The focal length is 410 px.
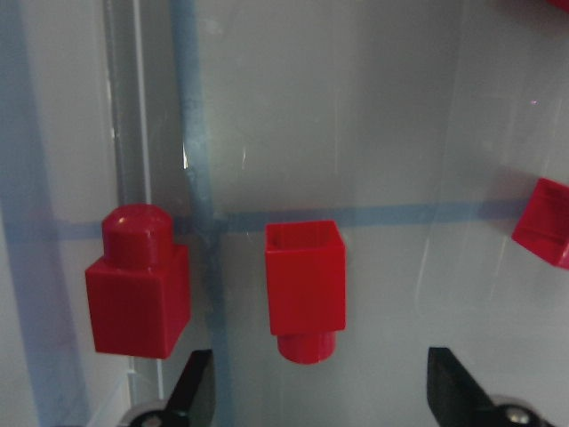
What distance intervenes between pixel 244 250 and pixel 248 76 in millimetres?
79

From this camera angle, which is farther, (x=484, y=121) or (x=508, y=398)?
(x=508, y=398)

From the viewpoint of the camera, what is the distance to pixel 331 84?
0.575 feet

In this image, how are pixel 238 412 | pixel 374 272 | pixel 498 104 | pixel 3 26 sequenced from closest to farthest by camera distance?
1. pixel 3 26
2. pixel 498 104
3. pixel 374 272
4. pixel 238 412

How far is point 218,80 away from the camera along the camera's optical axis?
0.564 feet

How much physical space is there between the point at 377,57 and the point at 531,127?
78mm

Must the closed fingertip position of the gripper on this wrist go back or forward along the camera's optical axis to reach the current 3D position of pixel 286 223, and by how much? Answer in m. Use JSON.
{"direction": "forward", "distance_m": 0.023}

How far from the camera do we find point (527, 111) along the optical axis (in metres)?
0.18

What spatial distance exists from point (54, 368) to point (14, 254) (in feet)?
0.20

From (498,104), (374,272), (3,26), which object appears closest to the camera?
(3,26)

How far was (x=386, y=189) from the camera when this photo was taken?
191 millimetres

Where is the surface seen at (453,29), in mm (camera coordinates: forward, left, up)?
(171, -69, 77)

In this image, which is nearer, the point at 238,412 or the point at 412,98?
the point at 412,98

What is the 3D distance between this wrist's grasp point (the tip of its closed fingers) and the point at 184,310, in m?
0.06

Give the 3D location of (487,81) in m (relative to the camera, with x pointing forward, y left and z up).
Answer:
(0.178, -0.087, 0.058)

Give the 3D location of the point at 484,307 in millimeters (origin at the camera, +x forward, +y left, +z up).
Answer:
(213, -102, -48)

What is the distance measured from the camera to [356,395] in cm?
22.6

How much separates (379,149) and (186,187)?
0.09 meters

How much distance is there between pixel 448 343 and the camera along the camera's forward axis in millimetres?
219

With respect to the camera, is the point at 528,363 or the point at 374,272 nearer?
the point at 374,272

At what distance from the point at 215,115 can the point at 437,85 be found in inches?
3.79

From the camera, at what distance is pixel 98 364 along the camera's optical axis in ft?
0.69

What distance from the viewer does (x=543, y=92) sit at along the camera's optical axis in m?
0.18

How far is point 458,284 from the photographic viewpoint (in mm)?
208

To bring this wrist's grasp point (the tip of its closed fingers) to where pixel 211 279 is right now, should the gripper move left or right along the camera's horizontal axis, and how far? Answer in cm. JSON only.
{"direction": "left", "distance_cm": 4.9}

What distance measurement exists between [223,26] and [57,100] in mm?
75

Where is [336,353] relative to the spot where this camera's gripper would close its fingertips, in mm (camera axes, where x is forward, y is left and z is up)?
(57, -14, -15)
